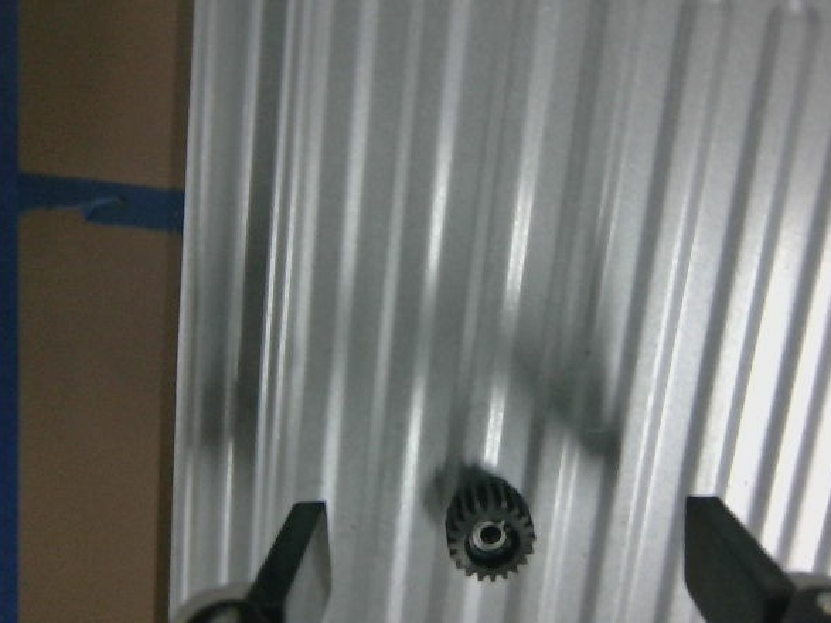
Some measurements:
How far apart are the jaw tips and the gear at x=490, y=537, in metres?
0.006
